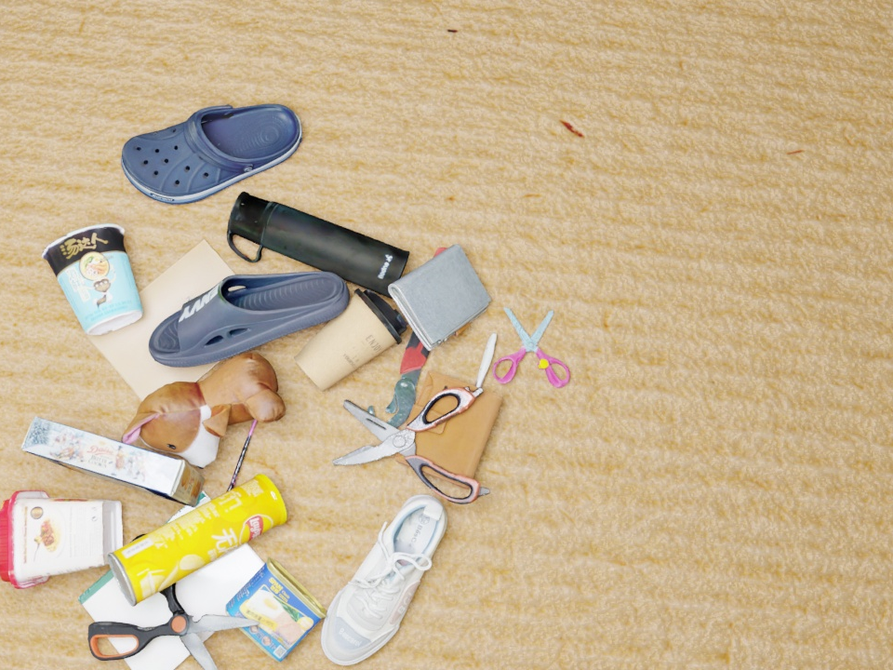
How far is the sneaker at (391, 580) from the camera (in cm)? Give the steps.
Opposite edges: (440, 502), (331, 661)
True size across the line of sight ≈ 24.2 cm
Size in the image = √((440 - 331)² + (661 - 502)²) = 193 px
Focal length ≈ 850 px
Distance from the camera = focal length · true size / size in the image = 850 · 24.2 / 193 = 106.6 cm
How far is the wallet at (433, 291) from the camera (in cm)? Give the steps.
Opposite edges: (407, 321), (478, 276)
True size across the line of sight ≈ 11.3 cm
Size in the image = √((478 - 407)² + (321 - 276)²) = 84 px
Distance from the camera = focal length · true size / size in the image = 850 · 11.3 / 84 = 114.3 cm
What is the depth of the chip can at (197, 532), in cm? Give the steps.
Opposite edges: (118, 579), (280, 493)
True size across the line of sight ≈ 22.6 cm
Size in the image = √((280 - 118)² + (579 - 493)²) = 183 px
Distance from the camera = focal length · true size / size in the image = 850 · 22.6 / 183 = 105.0 cm
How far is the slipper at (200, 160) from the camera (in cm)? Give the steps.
Opposite edges: (131, 183), (296, 115)
True size across the line of sight ≈ 24.3 cm
Size in the image = √((296 - 131)² + (183 - 115)²) = 178 px
Distance from the camera = focal length · true size / size in the image = 850 · 24.3 / 178 = 116.0 cm
